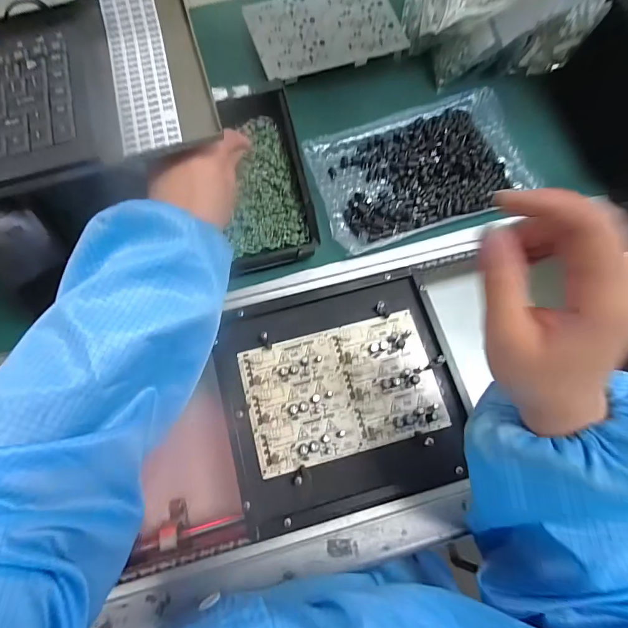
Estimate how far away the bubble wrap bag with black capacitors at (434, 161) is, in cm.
47.7
